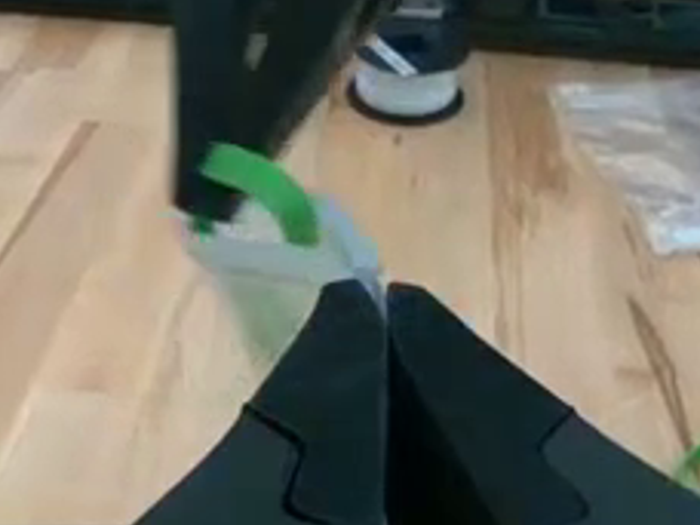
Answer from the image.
Query: does pixel (x=62, y=84) sit closer to the lens than pixel (x=213, y=47) does
Result: No.
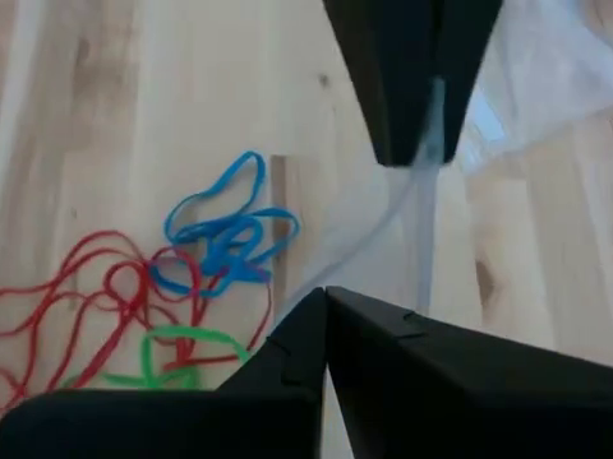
Query: does pixel (x=72, y=432) sit closer to the lens than pixel (x=199, y=126) does
Result: Yes.
